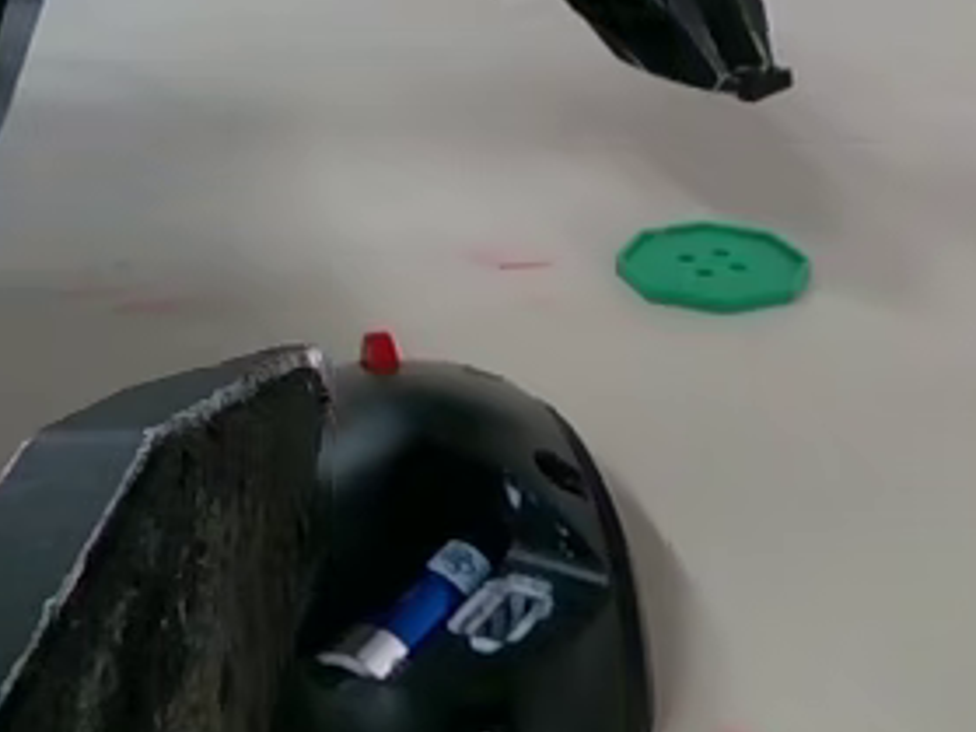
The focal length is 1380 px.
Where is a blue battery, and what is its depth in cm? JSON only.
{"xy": [376, 646], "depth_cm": 18.1}
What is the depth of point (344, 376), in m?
0.233
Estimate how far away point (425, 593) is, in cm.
18.8
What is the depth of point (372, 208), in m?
0.364
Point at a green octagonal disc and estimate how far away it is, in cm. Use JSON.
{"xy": [711, 267], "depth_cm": 33.8}
